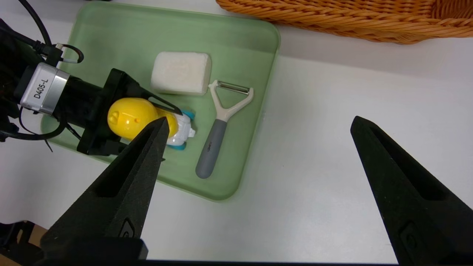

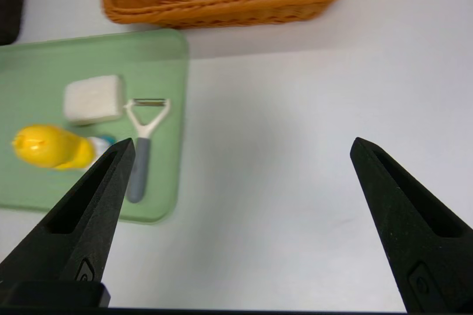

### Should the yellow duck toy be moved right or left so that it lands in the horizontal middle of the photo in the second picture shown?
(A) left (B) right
B

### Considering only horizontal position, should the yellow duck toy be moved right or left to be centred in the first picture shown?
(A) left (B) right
B

